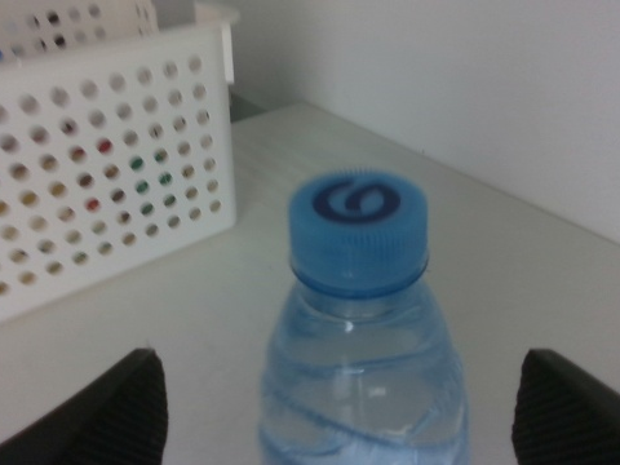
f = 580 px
Depth reading at point (97, 146)? In cm, please. Reply in plain English.
=> The depth of point (97, 146) is 34.1 centimeters.
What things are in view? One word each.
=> Bottle, basket
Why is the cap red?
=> The cap is not red; it is blue.
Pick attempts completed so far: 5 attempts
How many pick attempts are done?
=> 5 attempts
Which is the closer of the two, point (248, 71) or the dustbin wall at (53, 194)? Reply in plain English.
=> Out of point (248, 71) and the dustbin wall at (53, 194), closest to the camera is the dustbin wall at (53, 194).
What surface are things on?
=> A plain, pale grey surface
